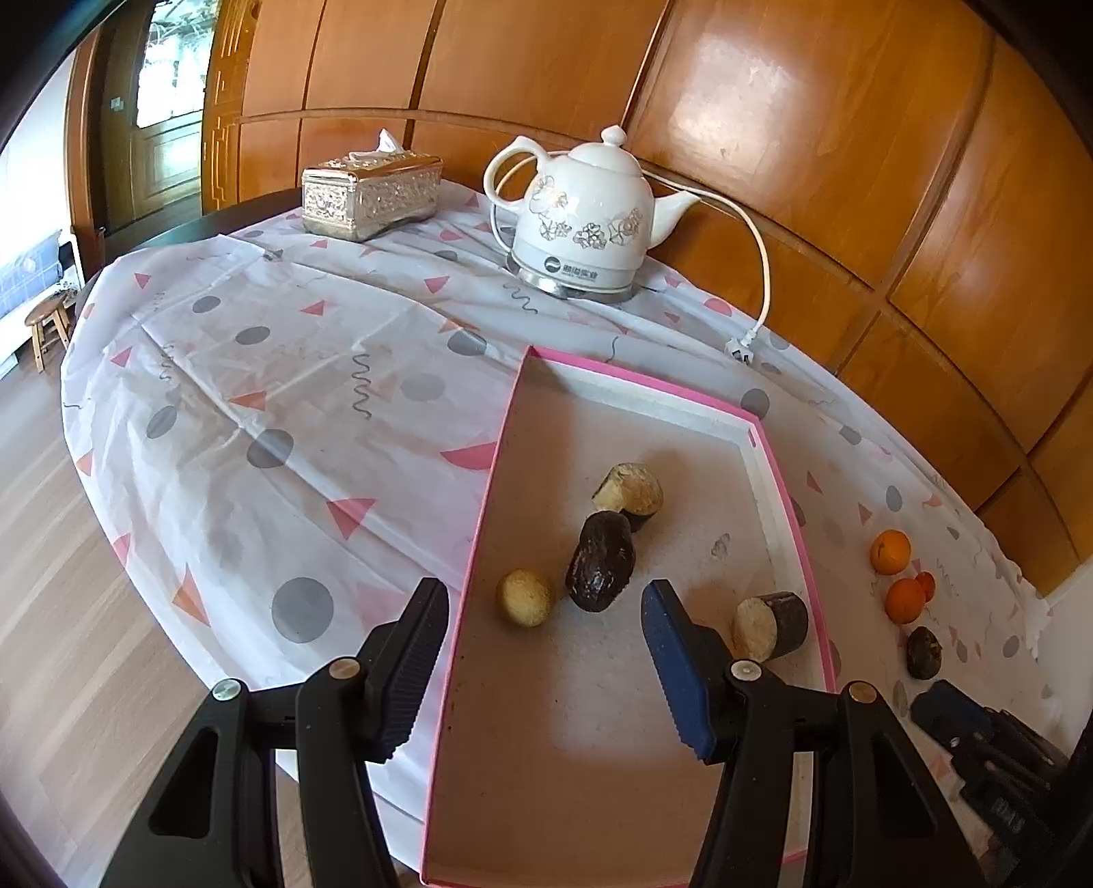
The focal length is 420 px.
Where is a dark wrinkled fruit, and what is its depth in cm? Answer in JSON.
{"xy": [602, 561], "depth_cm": 16.9}
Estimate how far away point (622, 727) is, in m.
0.157
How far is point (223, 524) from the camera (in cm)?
16.9
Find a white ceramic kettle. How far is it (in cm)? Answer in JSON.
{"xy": [587, 218], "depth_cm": 35.6}
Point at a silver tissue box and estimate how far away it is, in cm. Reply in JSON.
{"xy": [369, 195], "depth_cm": 38.7}
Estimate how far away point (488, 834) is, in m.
0.115
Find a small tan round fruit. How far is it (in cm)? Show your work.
Pixel: (524, 598)
Opposite edges: (498, 599), (551, 597)
Size in pixels = sqrt((551 - 498)^2 + (599 - 597)^2) = 53 px
Real size: about 2.2 cm
Depth = focal length * real size / size in pixels = 420 * 2.2 / 53 = 17.4 cm
